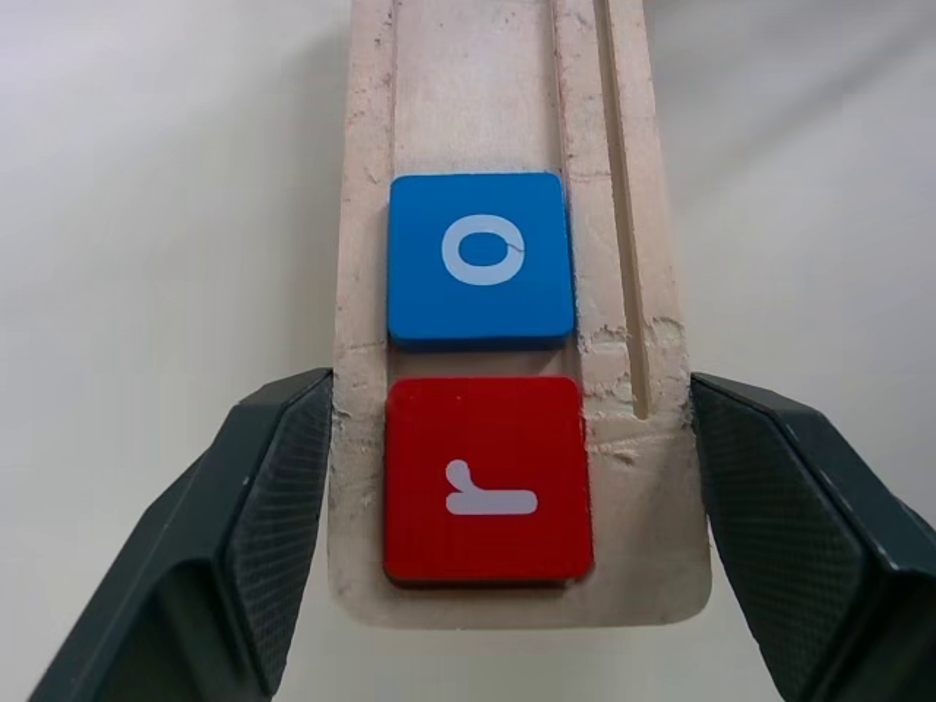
the blue block at (x=478, y=266) grip opening (cm): 3.2
